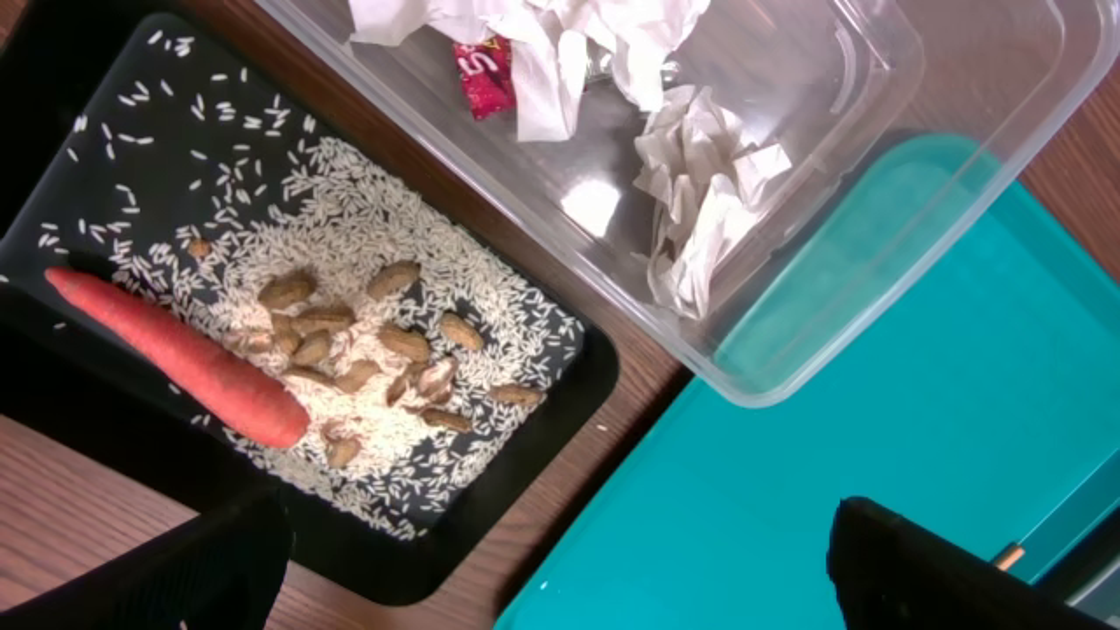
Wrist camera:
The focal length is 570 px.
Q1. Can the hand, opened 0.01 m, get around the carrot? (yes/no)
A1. No.

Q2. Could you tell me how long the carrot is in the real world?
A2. 0.132 m.

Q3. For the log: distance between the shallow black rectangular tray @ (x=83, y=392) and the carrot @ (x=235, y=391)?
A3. 0.076 m.

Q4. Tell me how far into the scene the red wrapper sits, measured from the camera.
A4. 0.225 m.

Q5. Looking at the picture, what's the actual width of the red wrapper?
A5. 0.020 m.

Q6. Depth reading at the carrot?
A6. 0.269 m.

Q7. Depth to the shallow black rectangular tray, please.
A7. 0.271 m.

